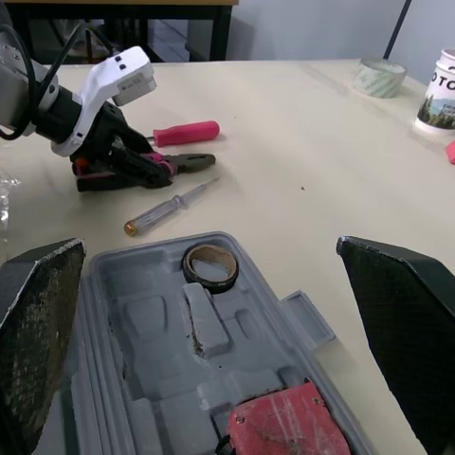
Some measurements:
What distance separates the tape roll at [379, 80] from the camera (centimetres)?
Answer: 65.9
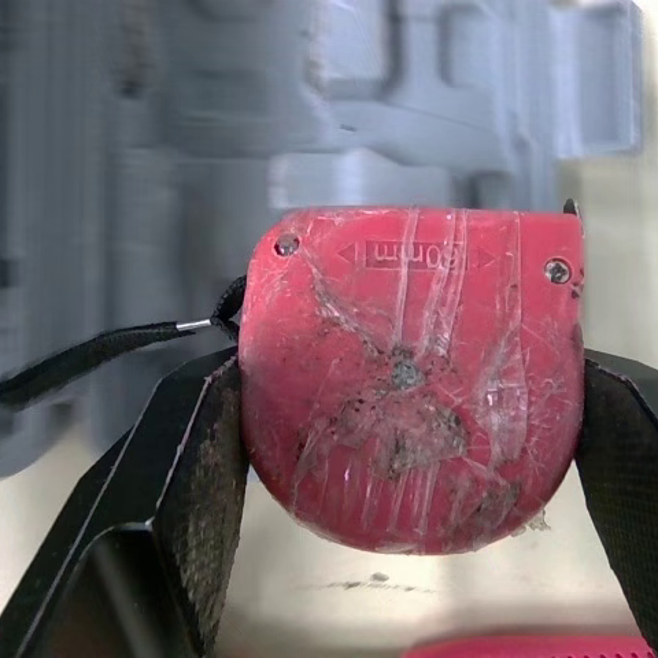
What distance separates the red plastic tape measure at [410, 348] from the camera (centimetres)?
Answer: 8.4
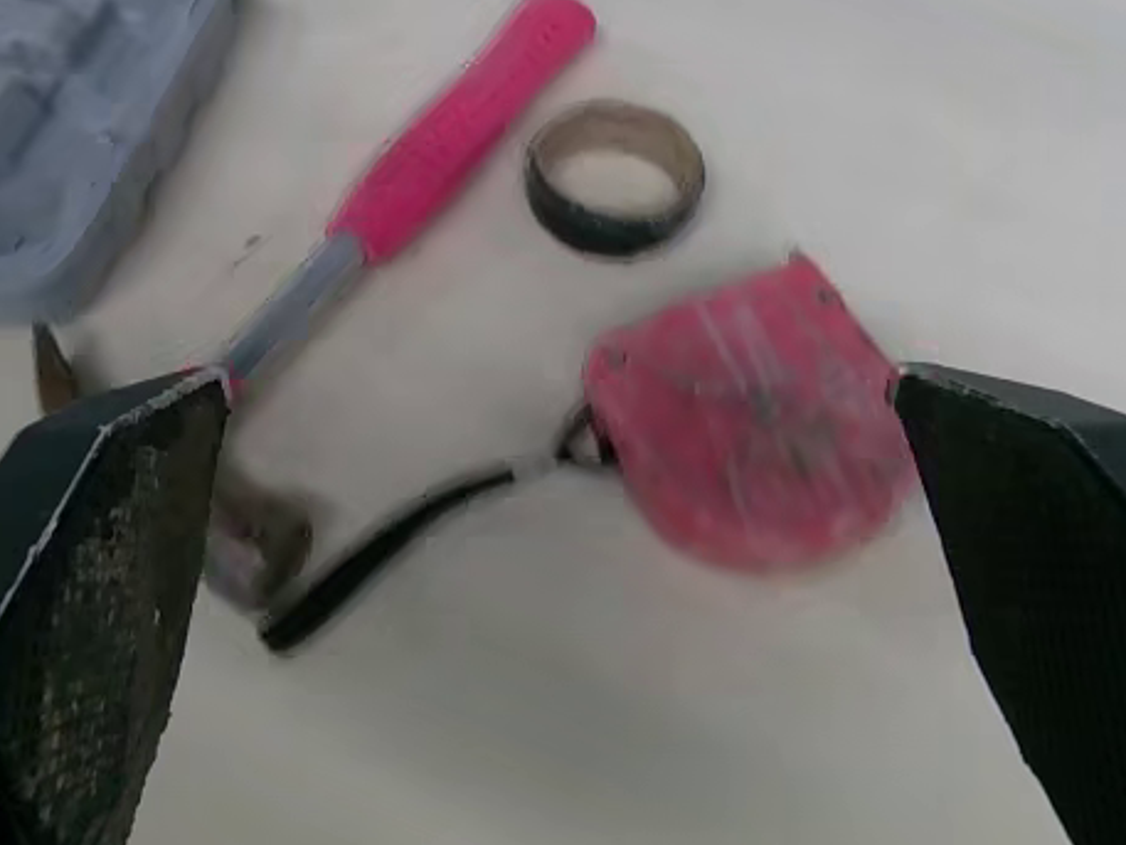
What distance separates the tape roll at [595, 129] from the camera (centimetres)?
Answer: 24.4
